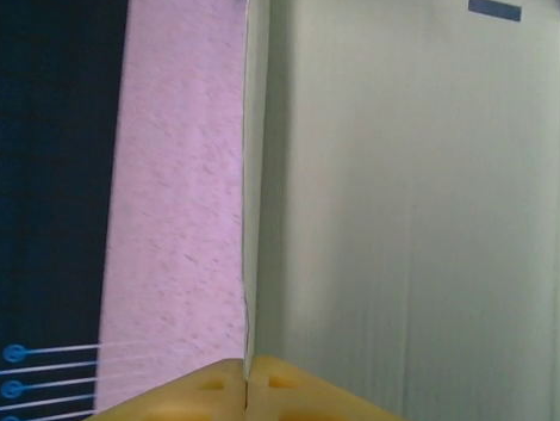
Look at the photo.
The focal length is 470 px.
From where the picture was taken, the spot at pixel (489, 147) is about 6.3 inches away.
The camera sees the spot at pixel (523, 258) at a depth of 6.5 inches.
Between the spot at pixel (0, 226) and the spot at pixel (216, 288), the object deeper in the scene is the spot at pixel (0, 226).
From where the picture was taken, the spot at pixel (505, 159) is about 6.4 inches away.
